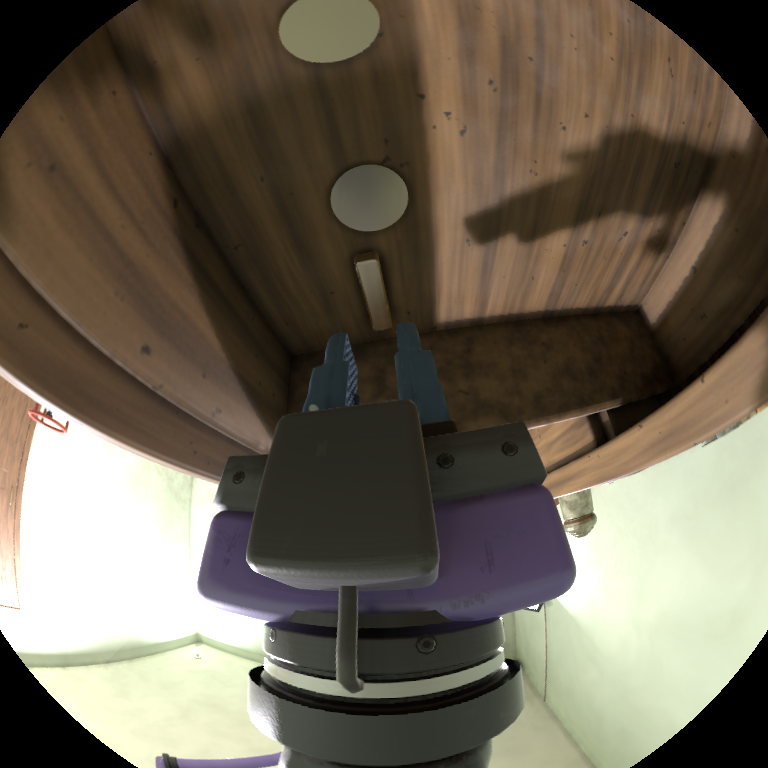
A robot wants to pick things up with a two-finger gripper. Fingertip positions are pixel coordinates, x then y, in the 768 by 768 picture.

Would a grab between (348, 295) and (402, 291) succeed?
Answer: Yes

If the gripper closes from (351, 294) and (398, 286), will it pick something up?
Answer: Yes

